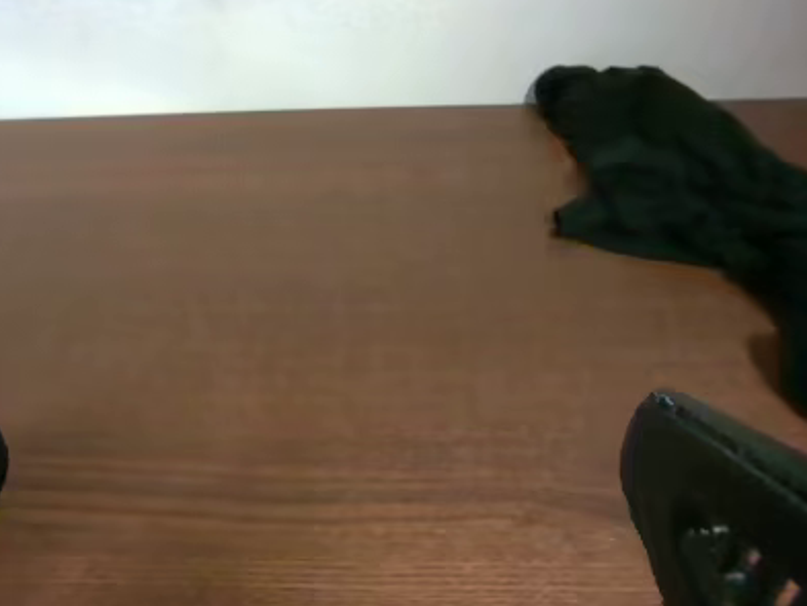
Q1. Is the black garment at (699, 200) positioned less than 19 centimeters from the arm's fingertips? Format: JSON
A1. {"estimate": false}

